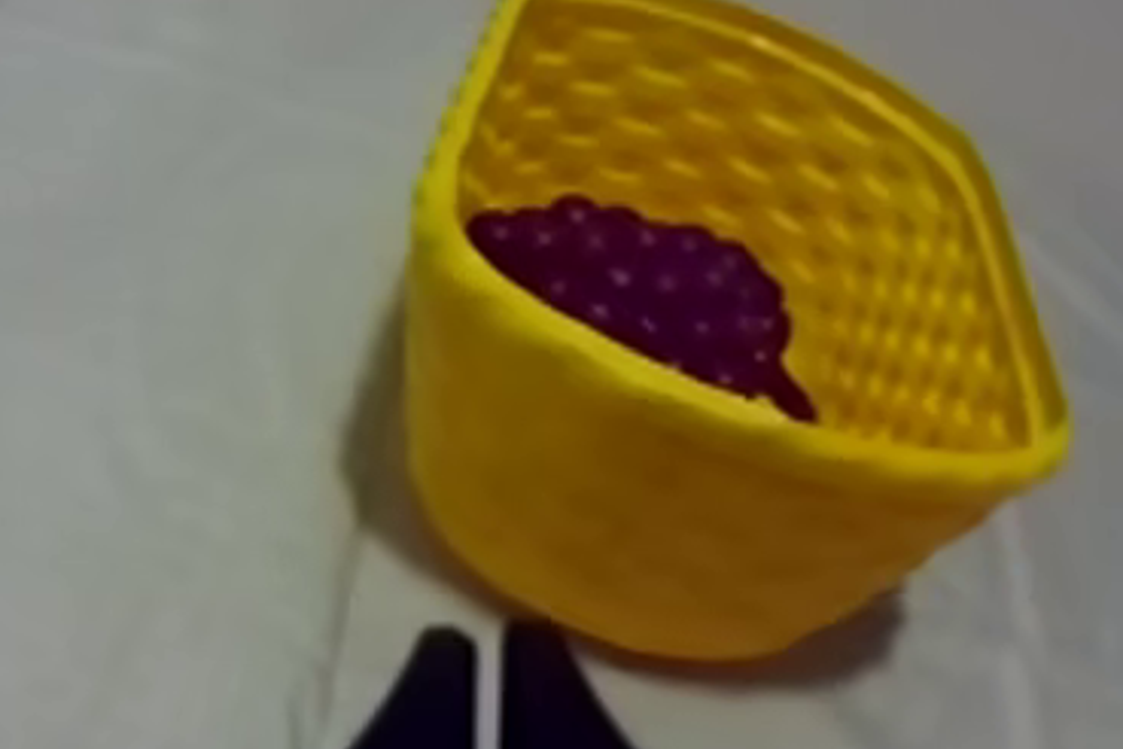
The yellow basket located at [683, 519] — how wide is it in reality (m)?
It measures about 0.155 m.
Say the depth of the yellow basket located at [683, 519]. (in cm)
27.0 cm from the camera.
